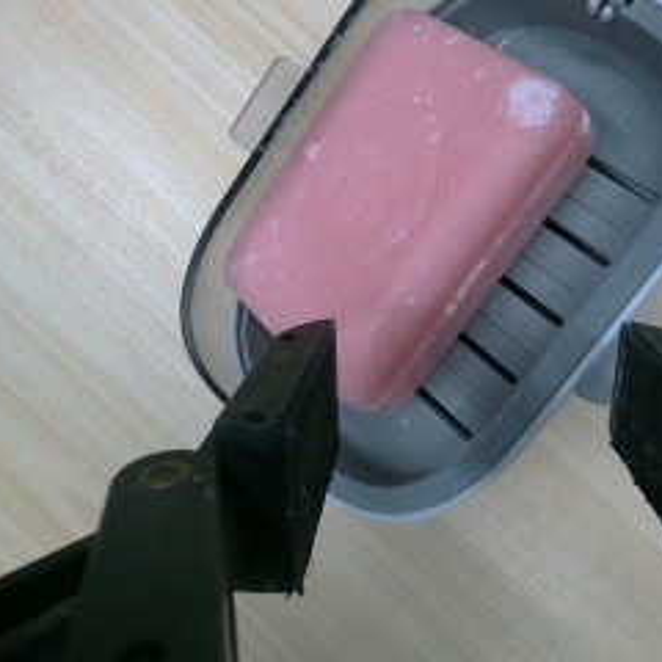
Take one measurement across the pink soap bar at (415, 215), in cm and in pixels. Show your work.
True size ≈ 5.8 cm
Edge pixels: (307, 134), (497, 277)
Size in the image = sqrt((497 - 307)^2 + (277 - 134)^2) = 238 px
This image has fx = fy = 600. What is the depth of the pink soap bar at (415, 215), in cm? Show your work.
Distance from the camera = focal length * true size / size in the image = 600 * 5.8 / 238 = 14.6 cm
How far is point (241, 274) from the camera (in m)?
0.14
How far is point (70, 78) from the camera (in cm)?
18.0
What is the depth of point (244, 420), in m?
0.07
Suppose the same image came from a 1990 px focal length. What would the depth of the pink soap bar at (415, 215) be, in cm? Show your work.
Distance from the camera = focal length * true size / size in the image = 1990 * 5.8 / 238 = 48.5 cm
